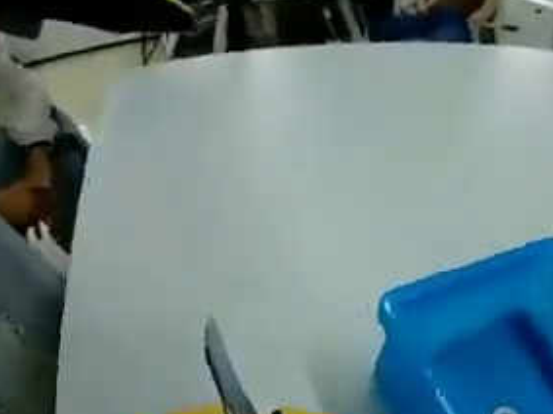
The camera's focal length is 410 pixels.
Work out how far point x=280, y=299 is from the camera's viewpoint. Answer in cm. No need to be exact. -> approx. 24 cm
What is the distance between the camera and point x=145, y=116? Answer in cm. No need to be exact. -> approx. 48 cm
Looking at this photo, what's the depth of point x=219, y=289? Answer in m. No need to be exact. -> approx. 0.24 m
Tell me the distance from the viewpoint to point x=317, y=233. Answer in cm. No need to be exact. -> approx. 29 cm
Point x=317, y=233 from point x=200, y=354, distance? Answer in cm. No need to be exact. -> approx. 12 cm
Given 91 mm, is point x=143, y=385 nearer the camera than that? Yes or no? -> no
